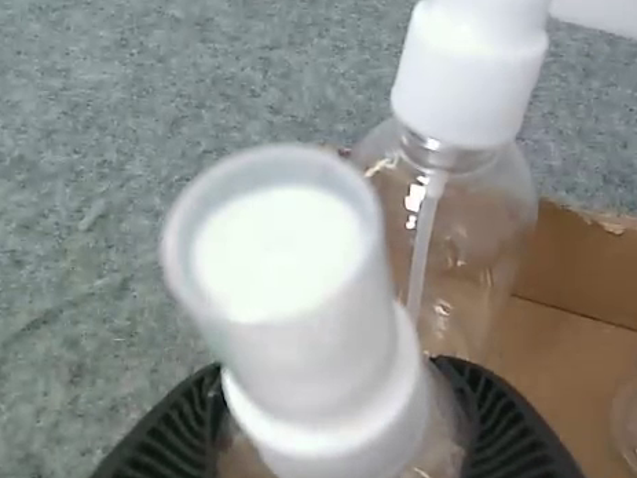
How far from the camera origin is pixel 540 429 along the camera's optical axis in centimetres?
9.8

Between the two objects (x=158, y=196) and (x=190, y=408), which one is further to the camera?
(x=158, y=196)

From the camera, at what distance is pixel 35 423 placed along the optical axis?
0.258 metres

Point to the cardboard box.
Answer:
[596,265]

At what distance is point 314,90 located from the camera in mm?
371

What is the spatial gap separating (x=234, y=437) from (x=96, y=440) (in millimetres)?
170

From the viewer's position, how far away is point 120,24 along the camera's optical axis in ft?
1.313

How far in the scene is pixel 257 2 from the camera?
0.415m

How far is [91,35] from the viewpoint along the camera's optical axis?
15.51 inches

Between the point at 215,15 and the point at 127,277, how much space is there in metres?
0.196

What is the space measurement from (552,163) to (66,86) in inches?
11.08

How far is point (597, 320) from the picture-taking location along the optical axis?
0.287 metres

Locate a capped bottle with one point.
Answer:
[300, 285]

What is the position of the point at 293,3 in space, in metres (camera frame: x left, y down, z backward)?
(0.016, -0.155, -0.415)

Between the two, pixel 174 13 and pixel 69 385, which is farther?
pixel 174 13

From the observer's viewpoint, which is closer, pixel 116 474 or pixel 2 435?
pixel 116 474

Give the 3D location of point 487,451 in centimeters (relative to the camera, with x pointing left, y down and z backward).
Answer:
(-2.7, 3.4, -9.7)

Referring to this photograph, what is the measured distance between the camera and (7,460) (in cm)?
25.0
